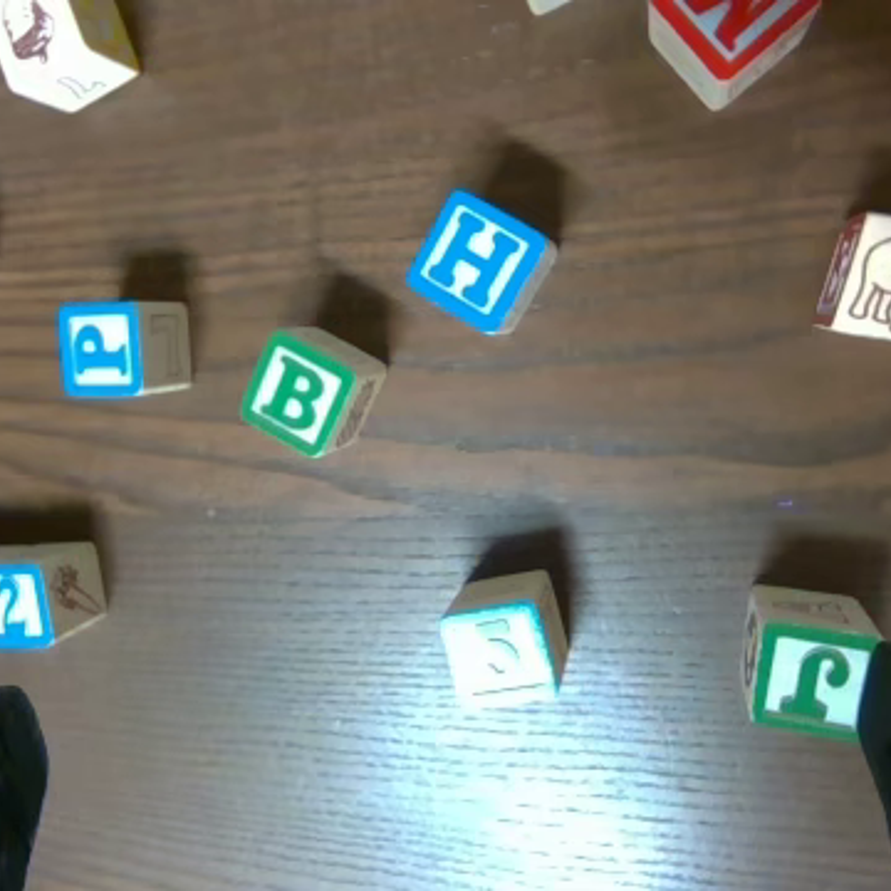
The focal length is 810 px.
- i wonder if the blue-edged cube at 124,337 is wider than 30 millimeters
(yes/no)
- Yes.
